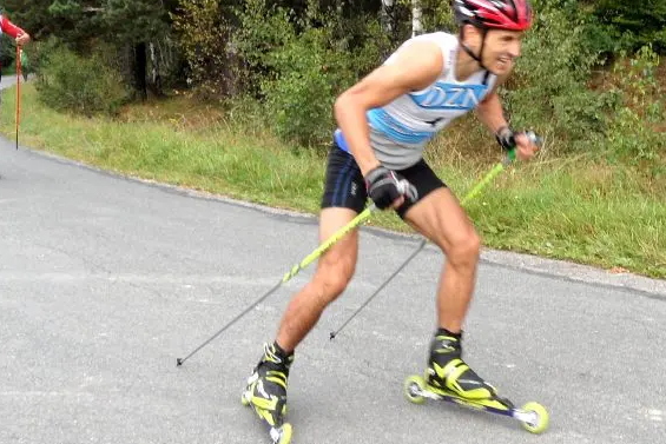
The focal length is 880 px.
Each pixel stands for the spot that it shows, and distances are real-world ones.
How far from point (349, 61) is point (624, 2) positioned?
19.8 feet

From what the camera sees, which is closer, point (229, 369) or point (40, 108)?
point (229, 369)

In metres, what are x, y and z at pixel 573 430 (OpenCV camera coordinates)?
(0.98, 0.85, 3.56)

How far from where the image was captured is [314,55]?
45.5ft

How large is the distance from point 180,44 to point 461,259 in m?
18.8

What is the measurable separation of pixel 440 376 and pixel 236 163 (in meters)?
7.03

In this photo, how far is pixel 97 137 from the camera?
13.7m

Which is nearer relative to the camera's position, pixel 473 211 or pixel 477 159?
pixel 473 211

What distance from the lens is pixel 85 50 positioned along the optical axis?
24.9m

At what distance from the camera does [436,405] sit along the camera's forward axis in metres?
3.87

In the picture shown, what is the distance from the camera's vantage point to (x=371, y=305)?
5.32 metres

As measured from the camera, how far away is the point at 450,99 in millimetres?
3546

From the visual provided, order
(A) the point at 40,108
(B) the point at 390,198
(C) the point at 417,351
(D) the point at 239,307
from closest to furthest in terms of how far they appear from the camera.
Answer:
(B) the point at 390,198, (C) the point at 417,351, (D) the point at 239,307, (A) the point at 40,108

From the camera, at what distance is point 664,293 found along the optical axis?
5.39 m

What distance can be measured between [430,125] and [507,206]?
3.87 meters

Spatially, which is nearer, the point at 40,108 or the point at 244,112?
the point at 244,112

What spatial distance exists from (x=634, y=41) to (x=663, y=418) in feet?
49.8

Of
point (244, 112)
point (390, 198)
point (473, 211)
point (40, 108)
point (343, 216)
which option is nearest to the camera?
point (390, 198)

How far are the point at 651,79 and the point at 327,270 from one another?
628cm

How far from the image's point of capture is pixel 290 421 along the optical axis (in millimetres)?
3746

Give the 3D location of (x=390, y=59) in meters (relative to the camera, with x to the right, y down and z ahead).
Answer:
(0.22, -0.63, 3.37)

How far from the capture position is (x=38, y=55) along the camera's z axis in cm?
2864

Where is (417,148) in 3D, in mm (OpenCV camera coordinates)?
(379, -326, 3892)
